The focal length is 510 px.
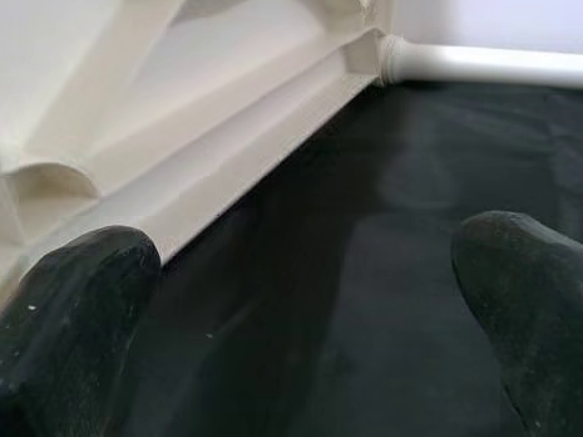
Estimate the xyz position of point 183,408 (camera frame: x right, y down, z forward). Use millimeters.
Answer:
(-43, 75, 202)

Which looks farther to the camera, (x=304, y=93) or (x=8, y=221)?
(x=304, y=93)

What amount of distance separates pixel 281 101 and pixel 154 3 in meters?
0.16

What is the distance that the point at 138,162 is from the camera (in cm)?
24.9

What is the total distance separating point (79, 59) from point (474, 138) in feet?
1.18

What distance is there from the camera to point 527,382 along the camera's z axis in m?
0.08

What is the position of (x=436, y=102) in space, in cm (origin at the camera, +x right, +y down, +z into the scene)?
(14.8, -11.9, 52.3)

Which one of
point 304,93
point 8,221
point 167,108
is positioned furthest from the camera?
point 304,93

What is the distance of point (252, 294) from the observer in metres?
0.27

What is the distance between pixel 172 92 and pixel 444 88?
371mm

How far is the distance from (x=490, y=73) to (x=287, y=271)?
35.5cm

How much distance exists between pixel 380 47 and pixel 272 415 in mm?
432

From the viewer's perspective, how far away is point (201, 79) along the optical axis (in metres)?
0.28

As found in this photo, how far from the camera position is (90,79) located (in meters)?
0.21

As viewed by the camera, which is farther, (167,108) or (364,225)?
(364,225)

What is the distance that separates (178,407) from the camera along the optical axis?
203 millimetres

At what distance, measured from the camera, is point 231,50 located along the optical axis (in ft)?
0.98

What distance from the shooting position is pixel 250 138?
0.34 metres

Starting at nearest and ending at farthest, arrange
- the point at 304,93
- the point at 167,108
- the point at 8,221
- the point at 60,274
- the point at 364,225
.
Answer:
the point at 60,274, the point at 8,221, the point at 167,108, the point at 364,225, the point at 304,93

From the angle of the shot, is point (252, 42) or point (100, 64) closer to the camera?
point (100, 64)

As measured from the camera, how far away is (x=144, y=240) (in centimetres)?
9.6

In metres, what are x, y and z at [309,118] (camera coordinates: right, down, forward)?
(0.014, -0.083, 0.416)

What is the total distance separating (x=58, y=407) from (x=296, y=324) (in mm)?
189
